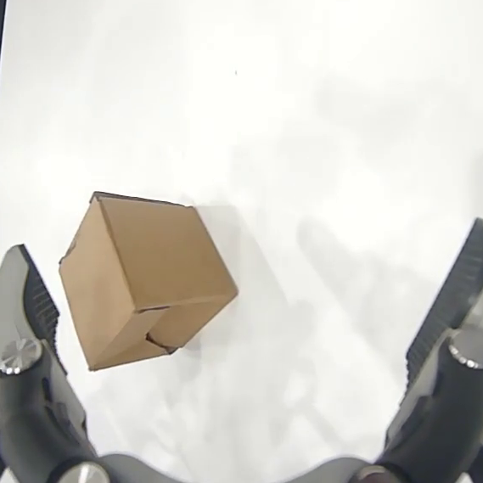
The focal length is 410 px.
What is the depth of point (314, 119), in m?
0.244
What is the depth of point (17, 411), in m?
0.068
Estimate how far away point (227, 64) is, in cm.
29.7
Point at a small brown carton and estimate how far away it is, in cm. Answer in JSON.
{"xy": [146, 289], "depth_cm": 23.3}
